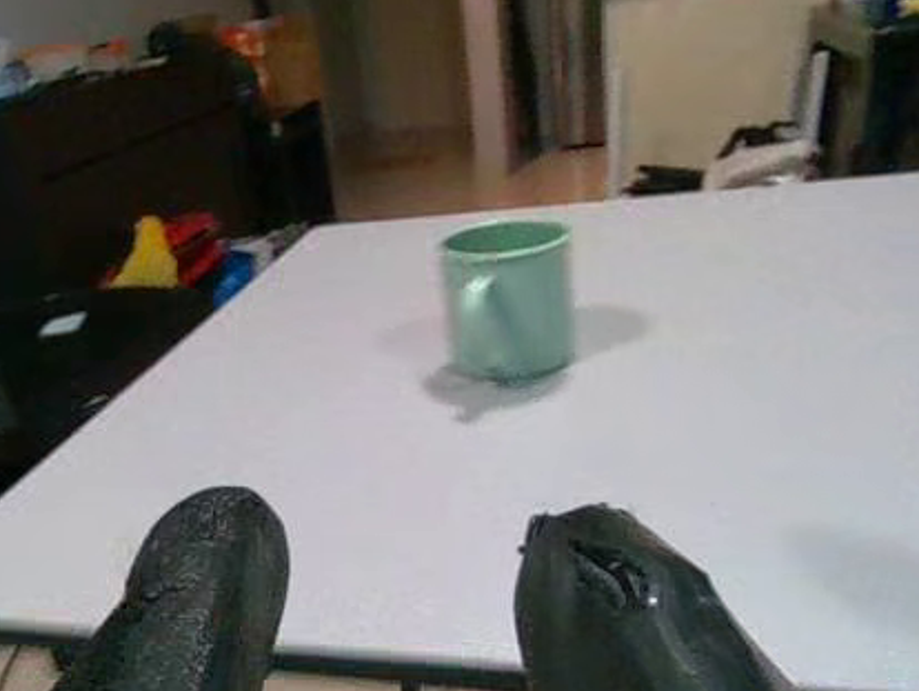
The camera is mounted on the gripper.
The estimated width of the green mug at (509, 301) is 71 millimetres.
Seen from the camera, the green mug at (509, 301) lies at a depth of 505 millimetres.
